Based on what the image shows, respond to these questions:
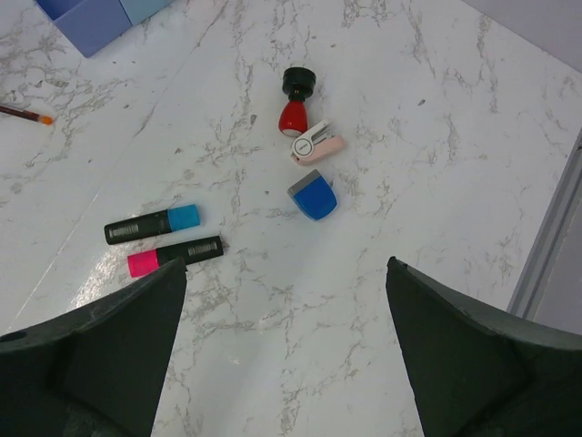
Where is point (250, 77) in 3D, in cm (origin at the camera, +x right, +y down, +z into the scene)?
(-5.0, -18.2, 45.6)

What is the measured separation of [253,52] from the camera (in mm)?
462

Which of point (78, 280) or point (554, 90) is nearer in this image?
point (78, 280)

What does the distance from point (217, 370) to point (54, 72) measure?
407 mm

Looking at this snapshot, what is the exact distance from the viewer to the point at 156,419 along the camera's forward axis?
0.39 m

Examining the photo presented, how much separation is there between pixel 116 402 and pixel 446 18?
0.60m

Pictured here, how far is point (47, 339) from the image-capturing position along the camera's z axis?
72mm

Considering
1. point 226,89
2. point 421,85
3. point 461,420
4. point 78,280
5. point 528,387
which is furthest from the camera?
point 421,85

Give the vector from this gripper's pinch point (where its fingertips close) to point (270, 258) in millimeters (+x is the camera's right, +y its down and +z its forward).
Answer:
(-21, 26, 279)

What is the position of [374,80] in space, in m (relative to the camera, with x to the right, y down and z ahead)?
(0.114, -0.186, 0.476)

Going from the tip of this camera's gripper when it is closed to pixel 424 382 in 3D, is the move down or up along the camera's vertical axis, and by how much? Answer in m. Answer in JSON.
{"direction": "down", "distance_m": 0.030}

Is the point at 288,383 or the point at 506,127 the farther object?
the point at 506,127

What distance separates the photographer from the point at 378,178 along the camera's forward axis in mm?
458

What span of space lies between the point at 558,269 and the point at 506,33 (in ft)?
1.14

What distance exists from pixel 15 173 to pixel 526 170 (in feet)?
2.13

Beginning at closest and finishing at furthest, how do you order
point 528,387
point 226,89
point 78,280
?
point 528,387 → point 78,280 → point 226,89

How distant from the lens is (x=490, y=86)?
497mm

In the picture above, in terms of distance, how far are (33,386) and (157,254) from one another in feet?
1.16

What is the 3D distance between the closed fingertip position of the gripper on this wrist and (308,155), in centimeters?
29.2

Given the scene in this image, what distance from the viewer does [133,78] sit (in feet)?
1.44

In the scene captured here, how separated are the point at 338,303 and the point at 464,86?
0.35m

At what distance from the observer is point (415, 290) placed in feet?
0.38

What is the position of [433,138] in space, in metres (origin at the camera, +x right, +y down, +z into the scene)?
(0.193, -0.108, 0.475)

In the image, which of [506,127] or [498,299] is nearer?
[498,299]

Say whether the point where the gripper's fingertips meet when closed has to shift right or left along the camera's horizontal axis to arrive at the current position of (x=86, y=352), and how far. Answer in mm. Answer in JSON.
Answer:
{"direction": "left", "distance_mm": 43}

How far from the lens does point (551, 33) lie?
0.49 m

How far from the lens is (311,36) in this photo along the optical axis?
475 mm
